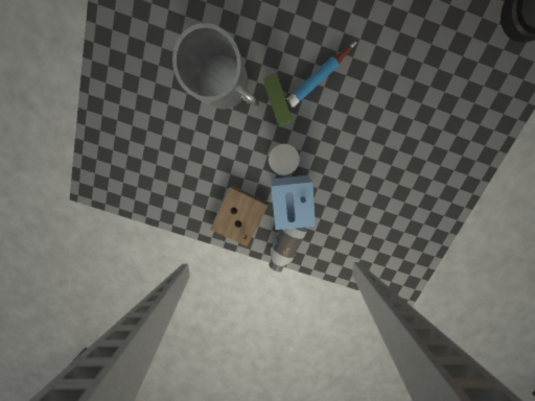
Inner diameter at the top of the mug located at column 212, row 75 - 80 mm
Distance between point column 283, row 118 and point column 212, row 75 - 146 mm
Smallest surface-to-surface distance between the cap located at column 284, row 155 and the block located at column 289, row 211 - 8 mm
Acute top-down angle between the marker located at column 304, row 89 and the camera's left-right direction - 41°
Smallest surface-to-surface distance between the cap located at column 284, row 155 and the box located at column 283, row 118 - 29 mm
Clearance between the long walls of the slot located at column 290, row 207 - 13 mm
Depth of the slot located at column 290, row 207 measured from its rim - 17 mm
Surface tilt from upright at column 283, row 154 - 90°
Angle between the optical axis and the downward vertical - 15°
